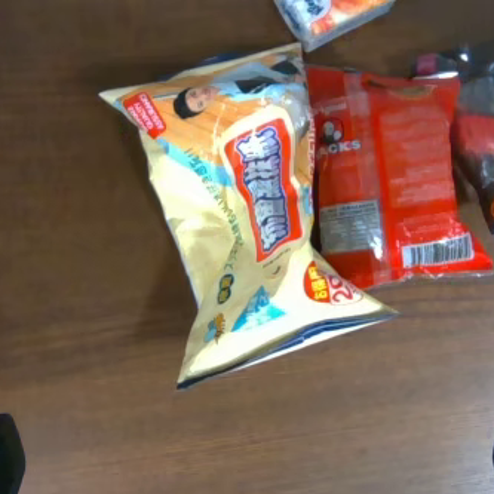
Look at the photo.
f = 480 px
What is the vertical displacement of the snack bag seen at 220,117 from the gripper axis in the tool frame in centimeters? Digits only. Count up as positive. Answer: 2.7
Would you need to slide right to line up with the packet seen at 318,22? Reply YES or NO. Answer: YES.
Which way is the snack bag seen at 220,117, left or right of the gripper jaws? Answer: left
Would the gripper still be short of the packet seen at 318,22 after advancing 10 cm in the direction it points? Reply YES or NO. Answer: YES.
Question for the scene: gripper goes 9 cm ahead in its facing direction — is the snack bag seen at 220,117 still beyond it? Reply YES or NO. Answer: YES.
In the wrist camera image, does the gripper need to move up or down to point straight at the packet seen at 318,22? Answer: up
